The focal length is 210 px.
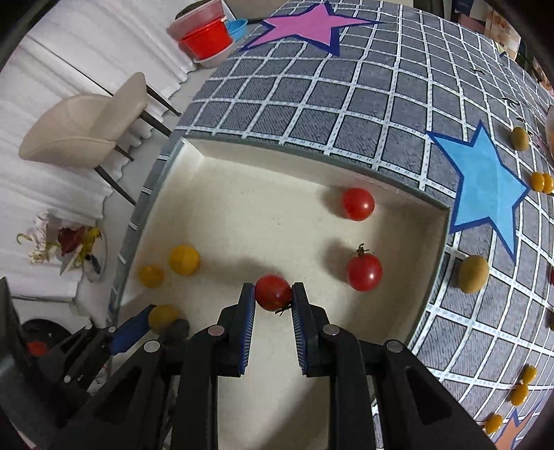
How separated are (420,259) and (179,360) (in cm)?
13.6

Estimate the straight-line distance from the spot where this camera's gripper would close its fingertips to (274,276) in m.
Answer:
0.017

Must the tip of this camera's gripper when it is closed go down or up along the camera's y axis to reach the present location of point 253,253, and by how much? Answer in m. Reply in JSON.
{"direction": "up", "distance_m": 0.024}

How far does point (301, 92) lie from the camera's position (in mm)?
172

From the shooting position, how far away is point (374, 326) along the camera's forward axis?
0.384 feet

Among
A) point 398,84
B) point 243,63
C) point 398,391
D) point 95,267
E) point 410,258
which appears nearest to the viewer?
point 398,391

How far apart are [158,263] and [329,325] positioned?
0.164m

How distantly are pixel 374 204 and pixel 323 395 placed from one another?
0.442 feet

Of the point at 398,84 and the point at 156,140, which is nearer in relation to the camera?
the point at 398,84

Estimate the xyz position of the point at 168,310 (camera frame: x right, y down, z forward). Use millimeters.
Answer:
(-82, 59, 149)

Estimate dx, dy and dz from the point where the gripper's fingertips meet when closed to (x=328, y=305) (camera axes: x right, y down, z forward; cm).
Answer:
(3.6, 0.8, 0.0)

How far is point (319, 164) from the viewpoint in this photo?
4.92 inches

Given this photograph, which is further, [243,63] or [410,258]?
[243,63]

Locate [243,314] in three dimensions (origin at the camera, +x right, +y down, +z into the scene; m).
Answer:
(-0.013, 0.034, 0.089)

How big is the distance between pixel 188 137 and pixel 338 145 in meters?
0.125

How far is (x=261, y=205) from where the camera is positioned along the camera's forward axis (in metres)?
0.158

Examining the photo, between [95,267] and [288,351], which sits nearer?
[288,351]

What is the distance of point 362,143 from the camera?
0.144 m

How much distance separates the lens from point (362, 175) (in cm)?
11.2

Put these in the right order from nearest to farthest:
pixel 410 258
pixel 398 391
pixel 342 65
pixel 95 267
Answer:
pixel 398 391
pixel 410 258
pixel 342 65
pixel 95 267

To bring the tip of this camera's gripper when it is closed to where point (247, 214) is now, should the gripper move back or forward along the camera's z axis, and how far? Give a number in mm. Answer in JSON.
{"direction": "forward", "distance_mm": 32}

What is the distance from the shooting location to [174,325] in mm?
140

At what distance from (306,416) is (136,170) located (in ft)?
4.661

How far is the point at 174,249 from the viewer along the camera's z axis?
0.503 ft

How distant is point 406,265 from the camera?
11.8 cm

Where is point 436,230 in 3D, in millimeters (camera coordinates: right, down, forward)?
(92, -3, 93)

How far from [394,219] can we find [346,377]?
110mm
